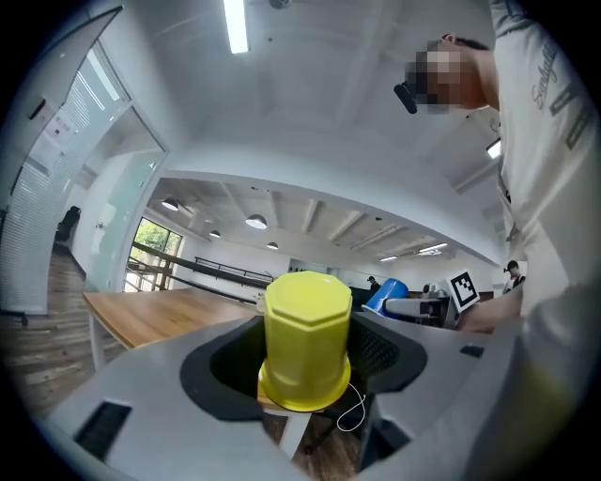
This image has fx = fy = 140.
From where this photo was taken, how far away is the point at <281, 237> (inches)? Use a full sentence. The range from the camera to the point at <281, 237> is 287.8 in.
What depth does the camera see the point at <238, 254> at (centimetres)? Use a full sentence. In this image, the depth of the point at <238, 254> is roughly 705.3 cm.
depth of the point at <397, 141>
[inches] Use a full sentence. The point at <397, 141> sits 76.6 in from the camera.
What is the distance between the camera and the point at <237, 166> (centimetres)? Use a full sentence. From the lens, the point at <237, 166> is about 167.3 cm away.
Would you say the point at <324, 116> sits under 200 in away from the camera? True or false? True
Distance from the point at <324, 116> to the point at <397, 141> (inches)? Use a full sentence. The direct distance between the point at <397, 141> and the point at <324, 116> works out to 55.0 in.
